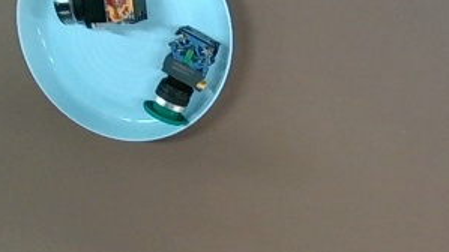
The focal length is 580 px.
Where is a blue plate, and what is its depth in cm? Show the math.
Location: (98, 74)
Edges: (18, 27), (232, 27)
Span in the image = 232 - 18 = 214 px
Real span ~ 18.3 cm
Distance from the camera = focal length * real span / span in the image = 580 * 18.3 / 214 = 49.6 cm
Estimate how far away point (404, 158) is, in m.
0.516
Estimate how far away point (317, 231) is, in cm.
55.0
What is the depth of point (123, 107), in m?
0.521
